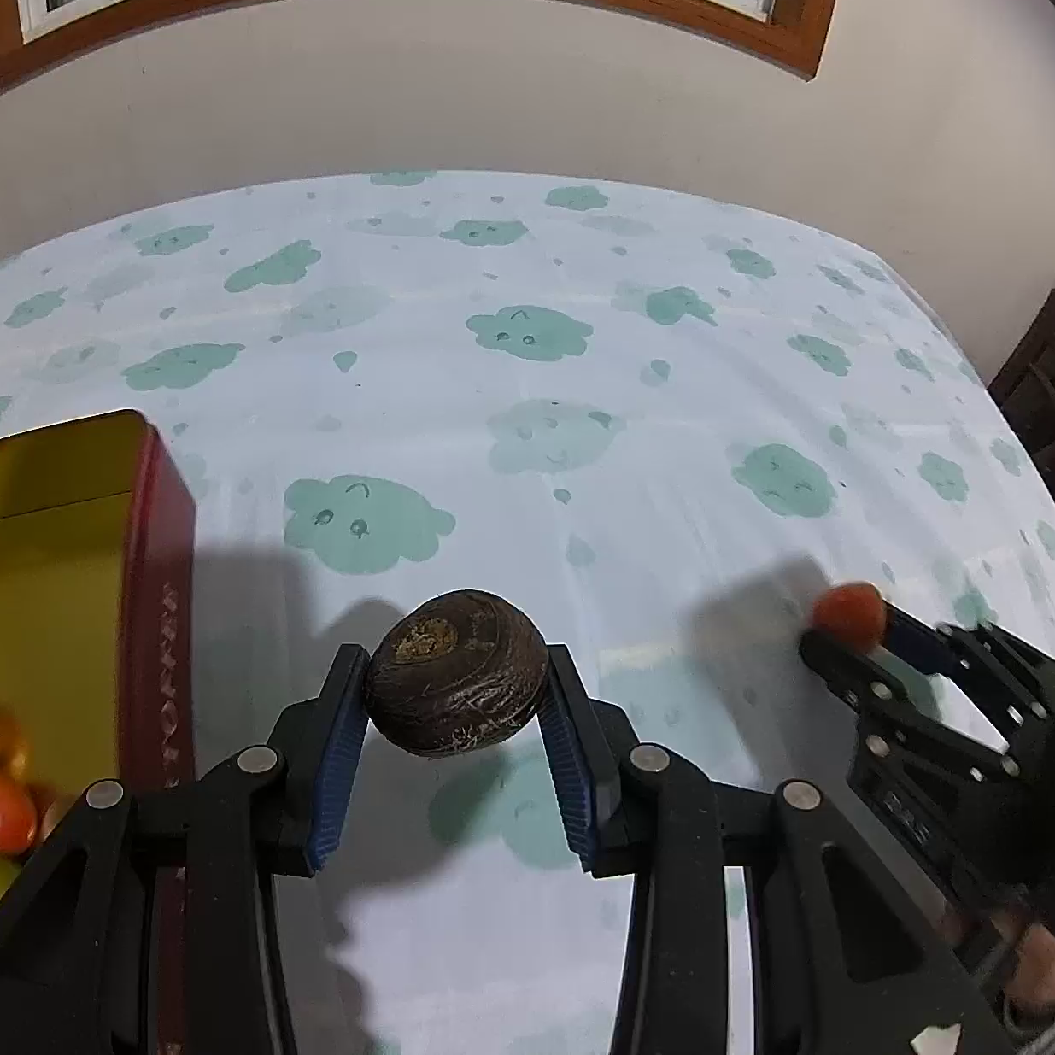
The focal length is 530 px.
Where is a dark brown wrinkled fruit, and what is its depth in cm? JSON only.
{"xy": [455, 678], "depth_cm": 9.7}
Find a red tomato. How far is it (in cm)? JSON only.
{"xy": [849, 613], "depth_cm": 16.5}
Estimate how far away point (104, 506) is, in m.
0.195
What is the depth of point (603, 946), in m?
0.122
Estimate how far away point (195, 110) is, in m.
0.591
